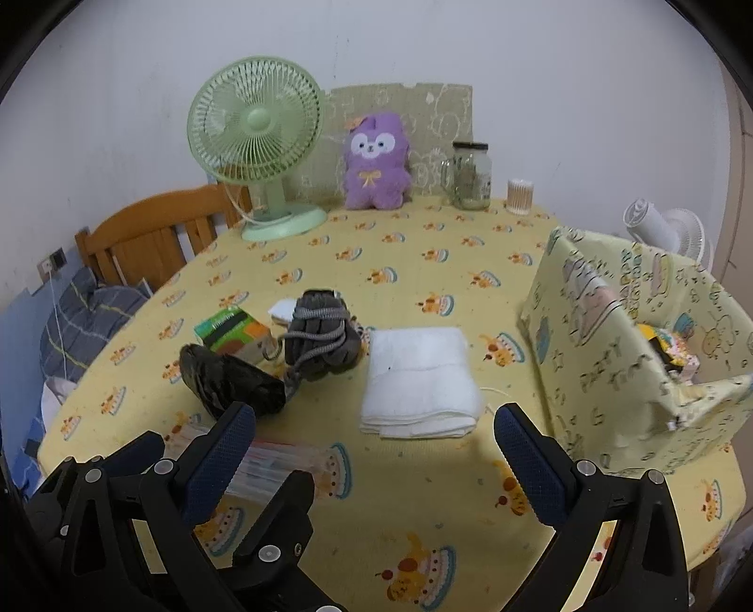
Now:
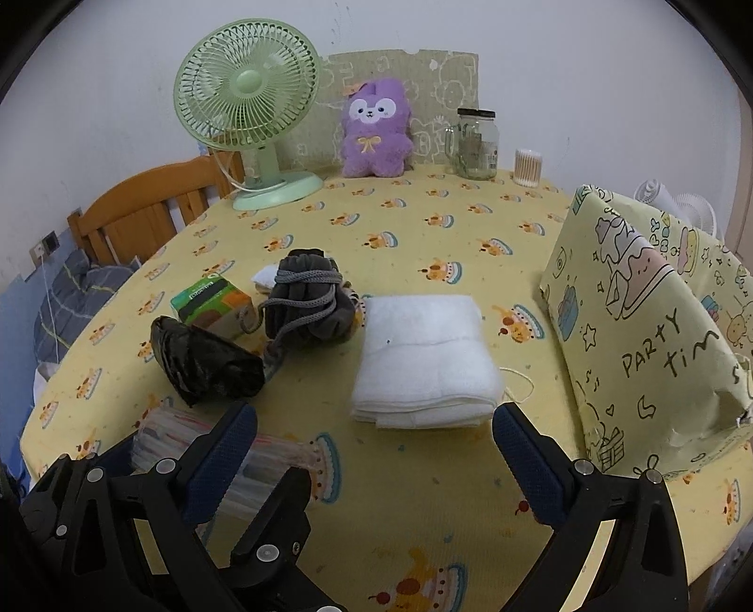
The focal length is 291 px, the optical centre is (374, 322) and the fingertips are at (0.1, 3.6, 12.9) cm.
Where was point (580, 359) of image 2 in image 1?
[551, 379]
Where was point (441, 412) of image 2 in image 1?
[432, 424]
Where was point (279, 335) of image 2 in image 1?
[297, 362]
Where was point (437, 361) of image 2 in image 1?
[429, 383]
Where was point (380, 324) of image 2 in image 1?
[383, 353]
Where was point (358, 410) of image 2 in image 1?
[365, 423]
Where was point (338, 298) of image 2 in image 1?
[347, 331]
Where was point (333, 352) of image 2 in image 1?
[343, 377]
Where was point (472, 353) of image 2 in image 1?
[457, 377]
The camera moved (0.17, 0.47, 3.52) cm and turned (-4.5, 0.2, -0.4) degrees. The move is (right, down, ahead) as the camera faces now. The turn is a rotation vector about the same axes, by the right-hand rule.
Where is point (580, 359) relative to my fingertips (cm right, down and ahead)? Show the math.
In image 1: (551, 379)
Lens distortion: too large to triangulate
Depth ≈ 13.1 cm
Right of the camera ≈ 11.4 cm
Down from the camera ≈ 2.0 cm
From the fingertips = (right, down, depth) − fingertips = (11.4, 2.0, 13.1) − (0.1, 3.6, 12.9) = (11.3, -1.6, 0.2) cm
If I closed now, would that point be between the fingertips? no
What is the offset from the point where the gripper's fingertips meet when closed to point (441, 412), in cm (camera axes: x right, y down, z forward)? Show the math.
In image 1: (432, 424)
Lens distortion: too large to triangulate
Depth ≈ 12.6 cm
Right of the camera ≈ 3.1 cm
Down from the camera ≈ 4.1 cm
From the fingertips = (right, down, depth) − fingertips = (3.1, 4.1, 12.6) − (0.1, 3.6, 12.9) = (3.0, 0.5, -0.3) cm
If I closed now, would that point be between the fingertips? maybe
